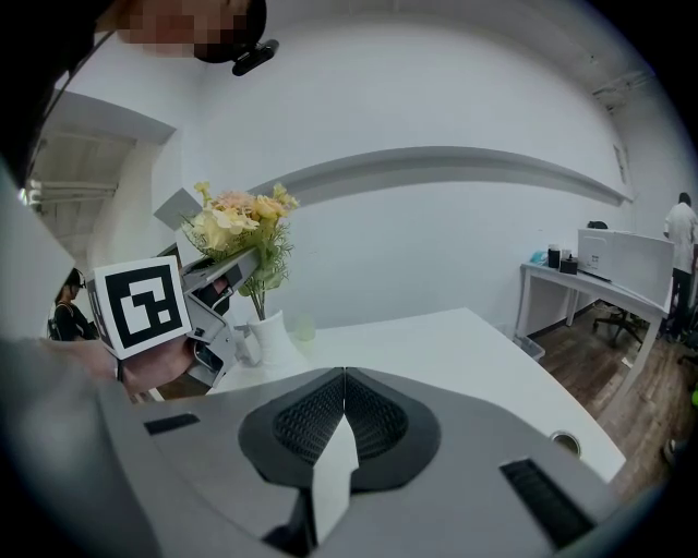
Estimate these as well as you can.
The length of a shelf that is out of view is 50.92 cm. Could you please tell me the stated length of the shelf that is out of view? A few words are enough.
50.92 cm
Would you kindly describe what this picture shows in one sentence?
A wide-angle view from a gripper shows flowers in a white vase on a white table, with a hand near a black-and-white marker on the left and a desk and a person in the background on the right.
is the bouquet at pixel (241, 223) further away than 10 centimetres from cam
yes
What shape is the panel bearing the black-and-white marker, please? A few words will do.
Roughly square
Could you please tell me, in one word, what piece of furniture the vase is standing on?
Table
does the surface at (418, 261) sit closer to the lens than the surface at (290, 176) does
no
I'd like to know the distance between the bouquet at pixel (241, 223) and the surface at (371, 167). A rough figure will do.
91 centimetres
